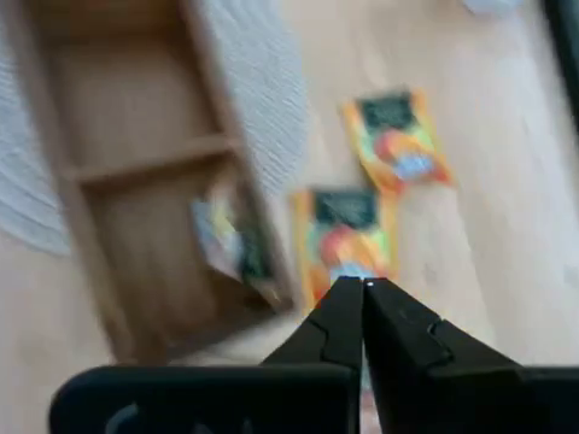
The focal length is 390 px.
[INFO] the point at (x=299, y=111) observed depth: 25.5 cm
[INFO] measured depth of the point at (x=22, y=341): 19.6 cm
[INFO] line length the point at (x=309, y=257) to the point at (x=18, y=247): 15.0 cm
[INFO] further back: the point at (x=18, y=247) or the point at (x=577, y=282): The point at (x=577, y=282)
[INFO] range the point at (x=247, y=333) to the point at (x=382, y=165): 14.0 cm
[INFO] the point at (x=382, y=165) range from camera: 26.4 cm
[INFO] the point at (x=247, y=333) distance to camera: 23.2 cm
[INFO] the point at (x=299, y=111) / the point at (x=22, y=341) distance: 19.5 cm
